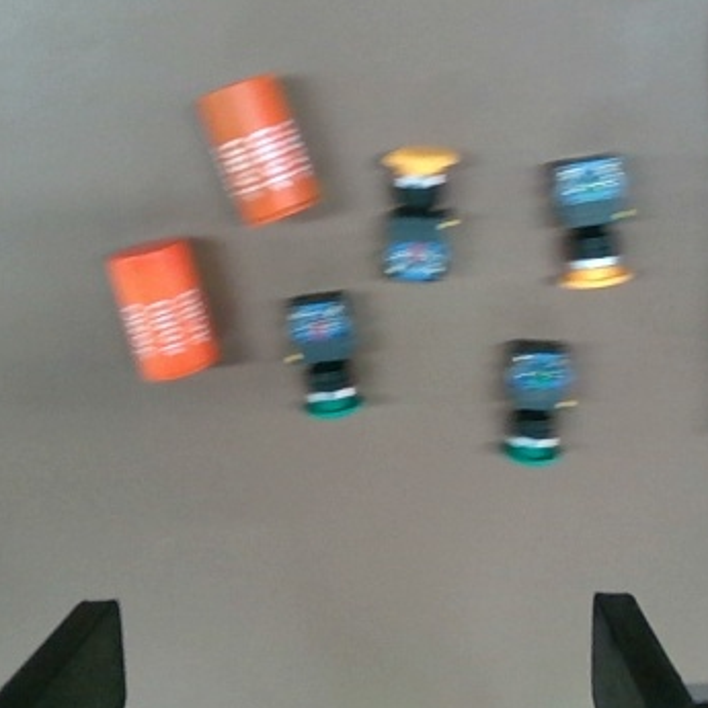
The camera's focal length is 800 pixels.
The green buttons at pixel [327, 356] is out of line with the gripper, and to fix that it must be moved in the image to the right.
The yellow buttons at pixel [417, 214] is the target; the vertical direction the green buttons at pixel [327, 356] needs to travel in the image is up.
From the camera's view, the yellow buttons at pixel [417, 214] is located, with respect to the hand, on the right.
